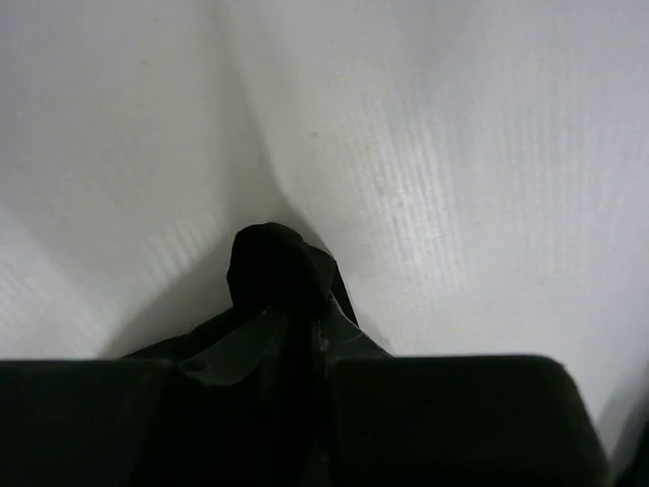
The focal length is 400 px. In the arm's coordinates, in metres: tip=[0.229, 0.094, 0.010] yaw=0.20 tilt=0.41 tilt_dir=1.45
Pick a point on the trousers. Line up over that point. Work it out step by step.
Trousers: at (269, 259)
Going straight down, the gripper lands at: (309, 283)
Offset right in the image ≈ -0.015 m
Offset up in the image ≈ 0.018 m
Image right, in the arm's axes = (cos(yaw), sin(yaw)) = (cos(0.20), sin(0.20)) = (0.980, 0.199)
Image up, in the arm's axes = (-sin(yaw), cos(yaw)) = (-0.199, 0.980)
Move = offset right * image right + offset up * image up = -0.015 * (0.980, 0.199) + 0.018 * (-0.199, 0.980) = (-0.018, 0.015) m
Goal = tip + move = (0.229, 0.094) + (-0.018, 0.015) = (0.211, 0.109) m
Distance to move = sqrt((-0.018)^2 + 0.015^2) = 0.023 m
Already lined up (within 0.02 m)? 0.023 >= 0.02, so no
